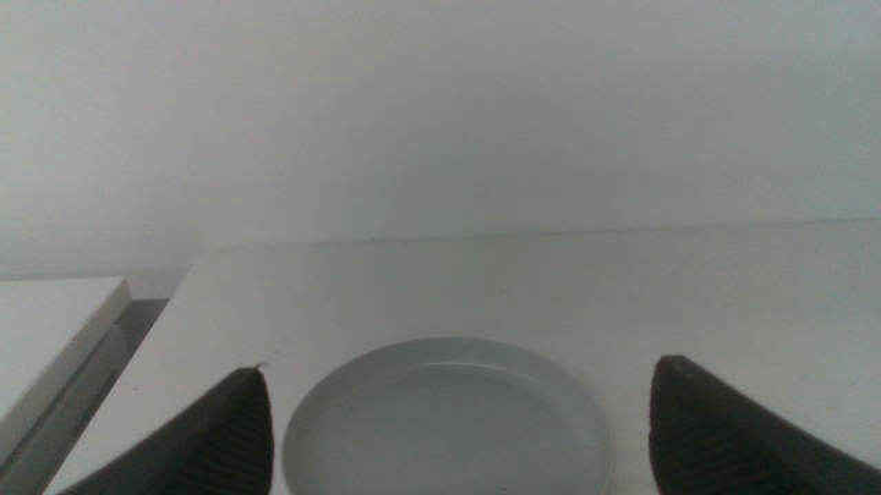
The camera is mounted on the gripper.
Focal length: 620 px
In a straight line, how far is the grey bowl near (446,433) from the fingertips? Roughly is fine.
The straight-line distance between the gripper tips and the grey bowl near (446,433) is 11 inches.
